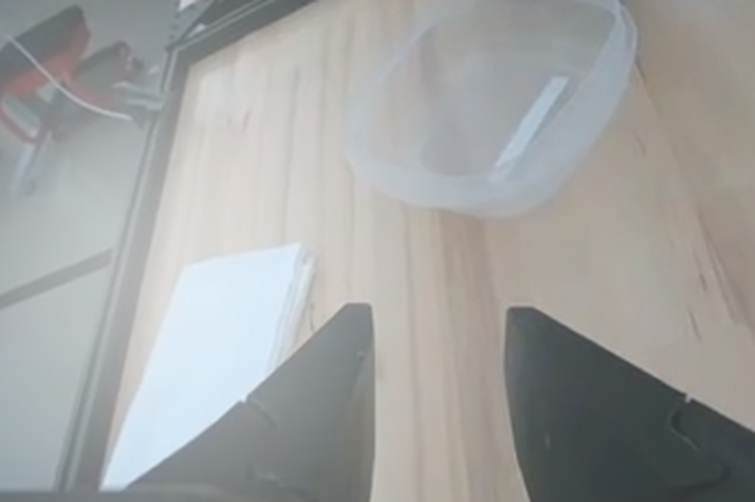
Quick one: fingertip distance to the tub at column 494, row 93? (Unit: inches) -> The gap is 16.2 inches.
